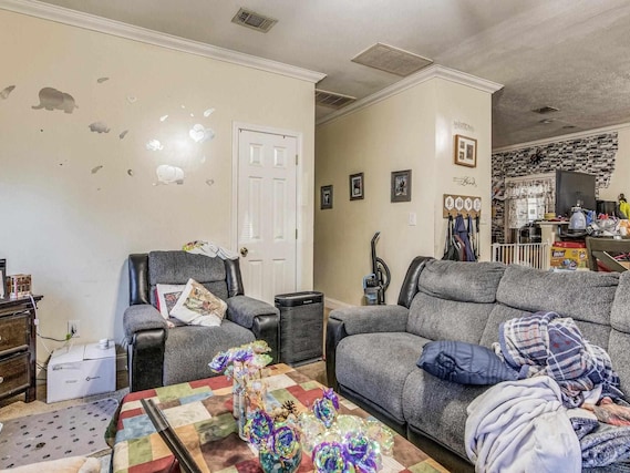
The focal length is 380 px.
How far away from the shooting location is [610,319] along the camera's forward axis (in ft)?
5.75

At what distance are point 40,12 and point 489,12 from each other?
3220mm

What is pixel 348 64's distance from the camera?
12.1ft

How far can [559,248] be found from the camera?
4.64 meters

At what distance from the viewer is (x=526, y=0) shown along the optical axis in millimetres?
2643

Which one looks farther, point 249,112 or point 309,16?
point 249,112

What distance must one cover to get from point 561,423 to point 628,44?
3487 millimetres

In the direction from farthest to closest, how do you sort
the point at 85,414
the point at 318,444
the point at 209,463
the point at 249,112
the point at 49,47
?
the point at 249,112 > the point at 49,47 > the point at 85,414 > the point at 209,463 > the point at 318,444

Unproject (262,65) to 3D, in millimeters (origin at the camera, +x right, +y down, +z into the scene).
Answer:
(-501, -1629, 3632)

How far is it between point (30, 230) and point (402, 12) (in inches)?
122

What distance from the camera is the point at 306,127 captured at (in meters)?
3.98

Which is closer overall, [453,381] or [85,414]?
[453,381]

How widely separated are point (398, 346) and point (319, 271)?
339cm

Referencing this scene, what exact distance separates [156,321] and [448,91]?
345 centimetres

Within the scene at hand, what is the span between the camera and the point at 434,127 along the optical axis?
12.6 feet

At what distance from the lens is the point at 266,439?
110cm

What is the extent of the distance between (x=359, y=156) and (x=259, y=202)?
170 cm

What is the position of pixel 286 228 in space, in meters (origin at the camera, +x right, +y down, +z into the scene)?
(-0.29, -0.08, 3.85)

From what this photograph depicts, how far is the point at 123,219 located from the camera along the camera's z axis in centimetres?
302

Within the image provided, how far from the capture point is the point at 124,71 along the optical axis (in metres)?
3.02

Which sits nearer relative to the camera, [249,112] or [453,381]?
[453,381]

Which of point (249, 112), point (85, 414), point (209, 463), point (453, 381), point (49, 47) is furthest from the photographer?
point (249, 112)

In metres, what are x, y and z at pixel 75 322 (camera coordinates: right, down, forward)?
(-1.81, 0.65, 2.83)
